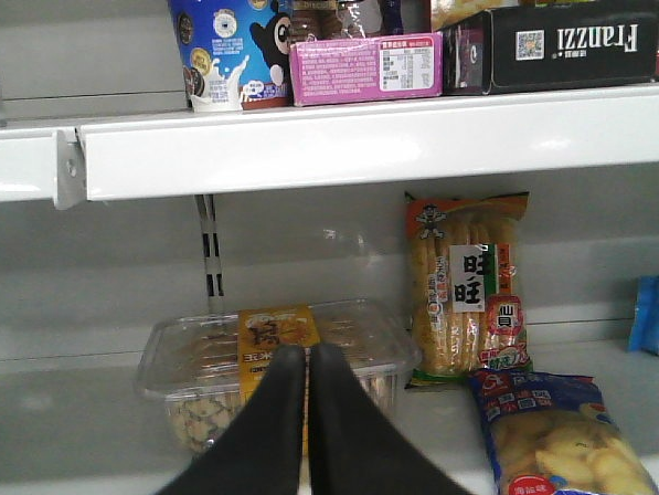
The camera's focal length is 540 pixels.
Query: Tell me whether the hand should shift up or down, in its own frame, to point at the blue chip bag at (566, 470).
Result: Move down.
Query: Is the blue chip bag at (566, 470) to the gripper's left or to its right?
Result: right
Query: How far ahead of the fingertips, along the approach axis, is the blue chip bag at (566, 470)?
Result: 0.208 m along the approach axis.
